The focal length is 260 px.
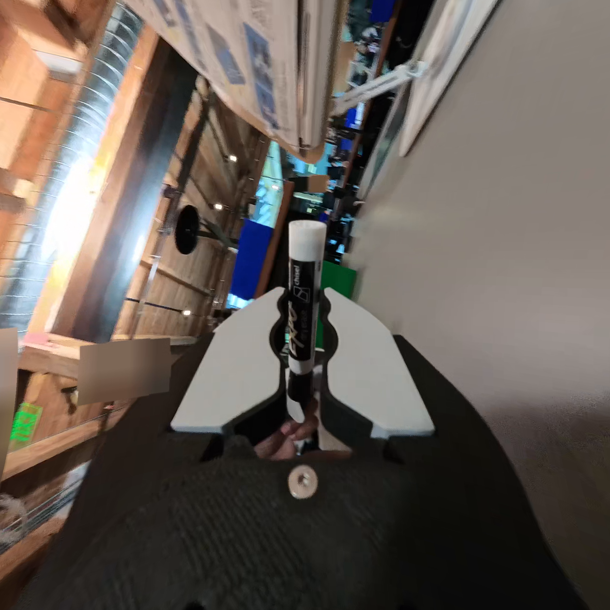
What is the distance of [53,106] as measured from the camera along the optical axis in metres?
2.213

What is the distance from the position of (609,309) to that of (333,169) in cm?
380.0

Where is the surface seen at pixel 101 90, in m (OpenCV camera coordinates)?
(-1.537, -1.621, 1.933)

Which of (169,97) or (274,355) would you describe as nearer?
(274,355)

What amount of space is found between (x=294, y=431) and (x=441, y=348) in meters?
0.220

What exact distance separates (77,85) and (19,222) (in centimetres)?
110.1

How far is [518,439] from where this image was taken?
0.098 meters

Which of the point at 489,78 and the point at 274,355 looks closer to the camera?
the point at 274,355

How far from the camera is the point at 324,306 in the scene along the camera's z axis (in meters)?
0.120

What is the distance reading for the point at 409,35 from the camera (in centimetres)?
135.3

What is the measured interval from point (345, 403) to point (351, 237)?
0.738 meters

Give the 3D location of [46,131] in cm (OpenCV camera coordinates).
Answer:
(-221.8, -149.3, 219.6)

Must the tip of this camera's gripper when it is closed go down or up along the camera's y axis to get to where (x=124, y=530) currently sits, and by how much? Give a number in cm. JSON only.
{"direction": "down", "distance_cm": 4.5}

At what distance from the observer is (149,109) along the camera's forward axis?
8.568 feet

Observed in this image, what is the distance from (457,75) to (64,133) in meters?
2.646

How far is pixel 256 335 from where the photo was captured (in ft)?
0.309

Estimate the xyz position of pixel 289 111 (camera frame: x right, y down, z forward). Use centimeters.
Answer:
(-2.1, -26.0, 34.5)

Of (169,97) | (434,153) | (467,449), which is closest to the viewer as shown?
(467,449)

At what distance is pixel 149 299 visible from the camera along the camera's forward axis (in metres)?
4.352

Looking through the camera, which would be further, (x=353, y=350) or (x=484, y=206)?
(x=484, y=206)

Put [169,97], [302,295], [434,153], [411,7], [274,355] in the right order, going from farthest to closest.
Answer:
1. [169,97]
2. [411,7]
3. [434,153]
4. [302,295]
5. [274,355]

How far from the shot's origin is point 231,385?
0.075 metres

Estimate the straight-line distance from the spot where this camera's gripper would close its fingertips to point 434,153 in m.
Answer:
0.228

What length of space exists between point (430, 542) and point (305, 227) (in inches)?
4.30

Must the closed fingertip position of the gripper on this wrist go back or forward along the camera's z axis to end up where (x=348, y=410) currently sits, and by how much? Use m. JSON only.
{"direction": "back", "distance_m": 0.077}

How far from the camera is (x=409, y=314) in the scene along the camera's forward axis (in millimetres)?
224

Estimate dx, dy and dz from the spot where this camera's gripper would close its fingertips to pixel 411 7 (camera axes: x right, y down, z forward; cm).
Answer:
(52.3, -145.1, 110.9)
